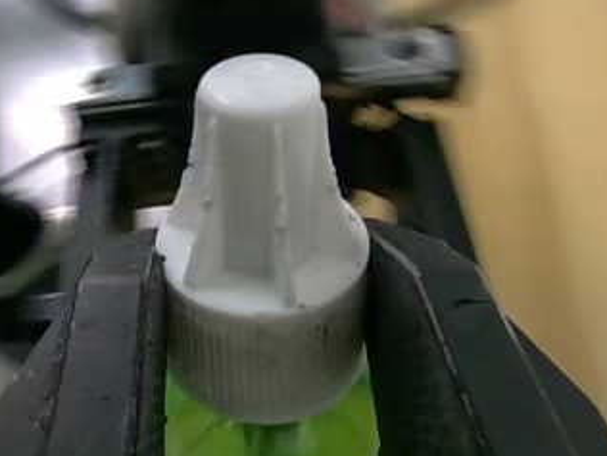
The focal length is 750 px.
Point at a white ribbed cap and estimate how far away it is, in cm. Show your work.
Pixel: (264, 247)
Edge pixels: (262, 54), (262, 422)
Apparent size = 422 - 54 = 368 px
Physical size ~ 4.4 cm
Depth = focal length * physical size / apparent size = 750 * 4.4 / 368 = 9.0 cm
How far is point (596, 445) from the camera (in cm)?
6.2
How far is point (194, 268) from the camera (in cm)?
8.6
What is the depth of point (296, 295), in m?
0.08
